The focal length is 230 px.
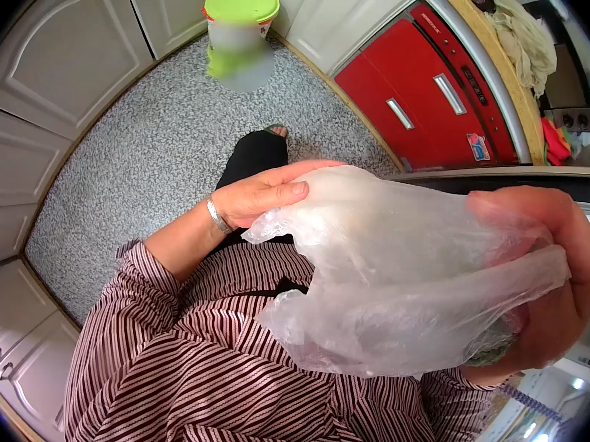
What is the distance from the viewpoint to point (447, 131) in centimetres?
62.4

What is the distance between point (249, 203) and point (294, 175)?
6.6cm

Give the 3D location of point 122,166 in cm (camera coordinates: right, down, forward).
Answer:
(-70.6, -22.4, 71.2)

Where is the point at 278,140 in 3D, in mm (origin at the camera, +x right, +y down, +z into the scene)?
(-39, -188, 509)

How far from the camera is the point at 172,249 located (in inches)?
10.65

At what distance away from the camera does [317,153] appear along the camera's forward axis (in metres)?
0.939

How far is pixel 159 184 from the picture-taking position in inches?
30.35

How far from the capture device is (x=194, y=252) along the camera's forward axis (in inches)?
11.28

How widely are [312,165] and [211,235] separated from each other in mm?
161

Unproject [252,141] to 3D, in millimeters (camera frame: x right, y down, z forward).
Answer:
(-92, -173, 466)

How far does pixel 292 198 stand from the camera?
0.235 metres

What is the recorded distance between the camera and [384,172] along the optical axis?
104.3 centimetres

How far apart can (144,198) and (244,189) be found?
0.729 meters

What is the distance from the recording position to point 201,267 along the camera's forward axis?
14.22 inches

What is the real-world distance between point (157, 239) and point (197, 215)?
70 millimetres

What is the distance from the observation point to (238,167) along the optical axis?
458 mm
